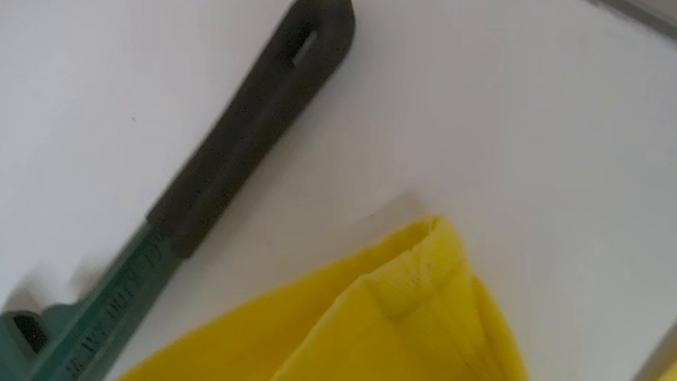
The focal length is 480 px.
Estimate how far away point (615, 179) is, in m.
0.140
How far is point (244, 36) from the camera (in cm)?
19.7
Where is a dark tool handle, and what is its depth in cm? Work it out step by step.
Position in the image: (310, 43)
Endpoints: (229, 104), (278, 137)
Size in the image = √((278 - 229)² + (137 - 104)²) = 59 px
Real size ≈ 2.2 cm
Distance from the camera = focal length × real size / size in the image = 480 × 2.2 / 59 = 17.9 cm
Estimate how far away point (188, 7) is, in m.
0.210
